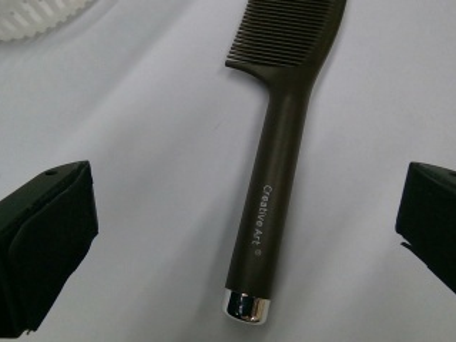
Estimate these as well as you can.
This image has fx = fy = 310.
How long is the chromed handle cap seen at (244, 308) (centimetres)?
1.7 cm
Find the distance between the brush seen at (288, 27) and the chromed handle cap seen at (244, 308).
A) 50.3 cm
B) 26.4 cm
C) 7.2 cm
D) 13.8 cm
D
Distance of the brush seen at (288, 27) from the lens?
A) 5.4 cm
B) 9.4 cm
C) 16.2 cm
C
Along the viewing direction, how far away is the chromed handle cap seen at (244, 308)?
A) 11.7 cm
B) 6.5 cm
A
